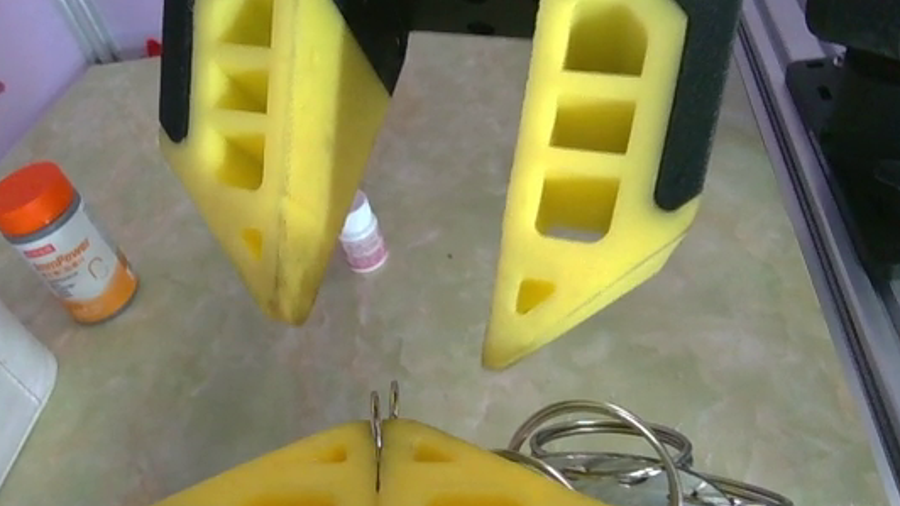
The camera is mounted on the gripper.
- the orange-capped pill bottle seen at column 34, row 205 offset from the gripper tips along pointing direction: 28 cm
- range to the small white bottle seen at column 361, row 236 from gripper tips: 32 cm
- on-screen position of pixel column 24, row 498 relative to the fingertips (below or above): Below
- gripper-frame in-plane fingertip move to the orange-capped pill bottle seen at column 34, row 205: Left by 21 cm / down by 12 cm
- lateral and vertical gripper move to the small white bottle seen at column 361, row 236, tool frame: Left by 1 cm / down by 15 cm
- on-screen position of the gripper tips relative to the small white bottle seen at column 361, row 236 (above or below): Below
